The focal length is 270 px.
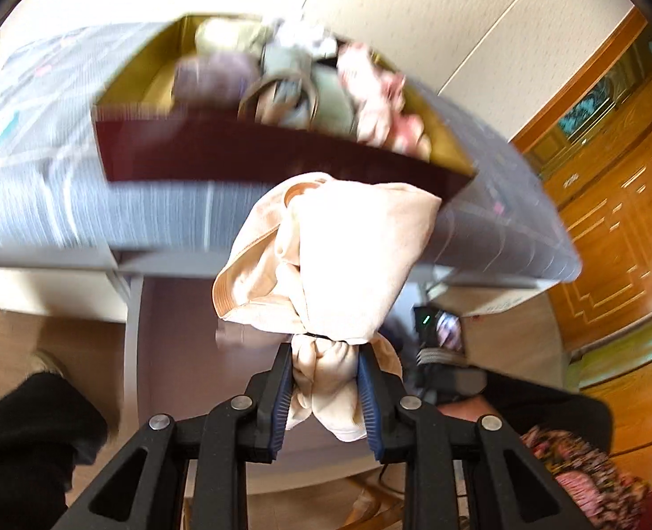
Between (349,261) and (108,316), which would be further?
(108,316)

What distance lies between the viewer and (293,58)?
7.42 inches

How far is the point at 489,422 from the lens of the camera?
2.37 inches

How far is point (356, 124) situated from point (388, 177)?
63 mm

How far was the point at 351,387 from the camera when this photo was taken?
10.6 centimetres

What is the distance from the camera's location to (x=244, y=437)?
63mm

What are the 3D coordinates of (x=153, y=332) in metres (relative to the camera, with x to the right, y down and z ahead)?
(-0.254, 0.097, 0.336)

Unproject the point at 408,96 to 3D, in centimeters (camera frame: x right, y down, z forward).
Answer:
(9.4, -19.6, 26.2)

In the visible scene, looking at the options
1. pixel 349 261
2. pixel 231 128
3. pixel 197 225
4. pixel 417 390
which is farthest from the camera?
pixel 417 390

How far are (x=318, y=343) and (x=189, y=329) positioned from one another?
0.33 m

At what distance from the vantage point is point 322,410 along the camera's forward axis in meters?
0.10

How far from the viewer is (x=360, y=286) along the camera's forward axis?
0.307ft

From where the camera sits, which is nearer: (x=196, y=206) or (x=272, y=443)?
(x=272, y=443)

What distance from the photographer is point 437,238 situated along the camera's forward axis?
0.859 ft

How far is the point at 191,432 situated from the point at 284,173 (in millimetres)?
155

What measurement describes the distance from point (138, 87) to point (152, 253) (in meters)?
0.21

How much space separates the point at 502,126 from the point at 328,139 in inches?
34.99

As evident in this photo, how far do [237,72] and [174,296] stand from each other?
1.087 ft

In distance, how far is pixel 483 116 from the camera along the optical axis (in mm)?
660

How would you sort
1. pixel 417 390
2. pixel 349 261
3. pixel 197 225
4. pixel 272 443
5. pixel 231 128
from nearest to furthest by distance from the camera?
1. pixel 272 443
2. pixel 349 261
3. pixel 231 128
4. pixel 197 225
5. pixel 417 390

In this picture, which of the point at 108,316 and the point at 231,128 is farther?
the point at 108,316

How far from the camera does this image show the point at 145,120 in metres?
0.11

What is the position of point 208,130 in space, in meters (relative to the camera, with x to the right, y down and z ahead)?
(-0.064, -0.075, 0.127)
